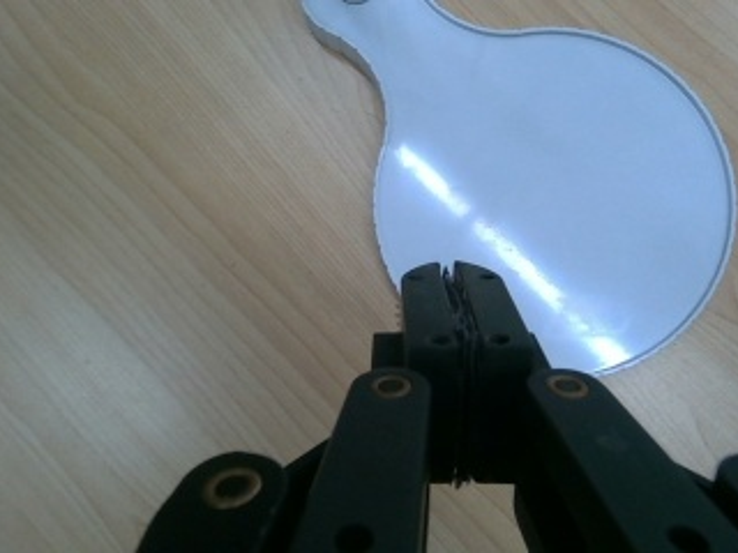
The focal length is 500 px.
- Distance of the surface at 697,415 from the lens, in m?
- 0.227 m
- The surface at 68,120 vs the surface at 656,114, which is nearer the lens?
- the surface at 656,114
- Tell me the distance between the camera and the surface at 448,406. Measure in m.
- 0.082 m
- distance the surface at 699,51 and the surface at 448,406
Measure in m.
- 0.256 m
- Tell me how far it is between the surface at 656,114 and the surface at 697,415. Measure in m.
- 0.146 m
